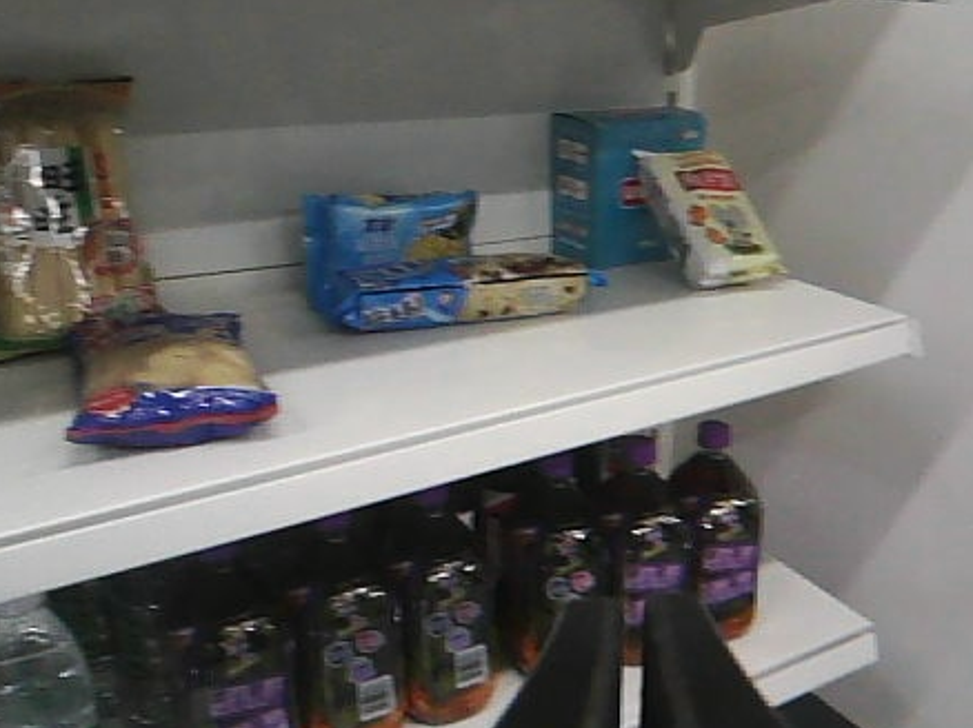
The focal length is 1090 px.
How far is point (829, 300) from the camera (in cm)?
102.9
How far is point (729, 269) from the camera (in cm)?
101.5
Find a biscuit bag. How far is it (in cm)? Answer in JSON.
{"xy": [36, 149], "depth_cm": 78.5}
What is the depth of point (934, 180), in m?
1.143
